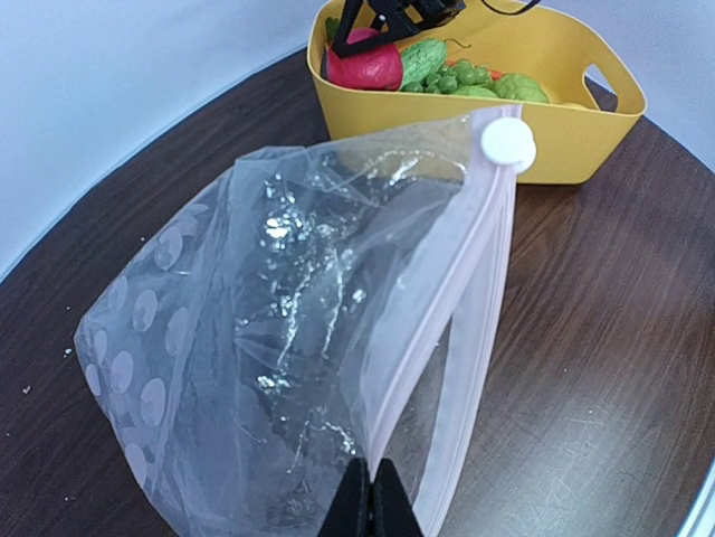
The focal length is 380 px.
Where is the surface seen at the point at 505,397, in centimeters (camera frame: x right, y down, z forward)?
(10.6, 9.0, 26.5)

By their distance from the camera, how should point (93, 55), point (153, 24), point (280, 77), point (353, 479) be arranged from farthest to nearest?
point (280, 77), point (153, 24), point (93, 55), point (353, 479)

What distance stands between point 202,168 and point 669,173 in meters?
0.58

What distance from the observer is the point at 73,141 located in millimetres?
334

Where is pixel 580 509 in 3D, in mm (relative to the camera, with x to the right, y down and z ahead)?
(165, 177, 221)

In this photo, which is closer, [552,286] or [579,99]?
[552,286]

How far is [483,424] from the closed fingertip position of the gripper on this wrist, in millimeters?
192

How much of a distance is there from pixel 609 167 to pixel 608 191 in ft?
0.14

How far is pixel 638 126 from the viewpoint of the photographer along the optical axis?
406 mm

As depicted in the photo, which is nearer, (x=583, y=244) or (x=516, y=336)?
(x=516, y=336)

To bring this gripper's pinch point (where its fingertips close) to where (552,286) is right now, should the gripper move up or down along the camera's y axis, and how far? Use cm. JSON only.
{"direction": "up", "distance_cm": 4.7}

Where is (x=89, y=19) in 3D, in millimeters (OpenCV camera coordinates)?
(-295, -277, 257)

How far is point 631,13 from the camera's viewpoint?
357 millimetres

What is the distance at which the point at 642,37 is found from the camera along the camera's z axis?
0.37 m

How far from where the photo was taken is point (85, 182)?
377 millimetres

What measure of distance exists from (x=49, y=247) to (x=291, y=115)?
13.15 inches

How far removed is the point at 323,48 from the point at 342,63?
0.03m

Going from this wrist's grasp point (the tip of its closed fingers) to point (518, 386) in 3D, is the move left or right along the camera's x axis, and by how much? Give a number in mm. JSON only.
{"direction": "right", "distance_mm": 117}

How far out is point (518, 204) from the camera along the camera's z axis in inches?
13.48

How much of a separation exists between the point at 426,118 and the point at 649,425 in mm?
317

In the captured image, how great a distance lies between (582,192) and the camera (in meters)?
0.35

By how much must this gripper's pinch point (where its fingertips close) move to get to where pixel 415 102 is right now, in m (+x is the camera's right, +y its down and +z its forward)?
(0.033, -0.180, 0.155)

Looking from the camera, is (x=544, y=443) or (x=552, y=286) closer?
(x=544, y=443)

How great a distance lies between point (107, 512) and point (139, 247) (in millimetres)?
252

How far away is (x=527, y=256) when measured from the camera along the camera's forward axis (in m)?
0.32

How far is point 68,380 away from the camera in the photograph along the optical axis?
270 millimetres

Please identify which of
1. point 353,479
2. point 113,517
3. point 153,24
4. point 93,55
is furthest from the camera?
point 153,24
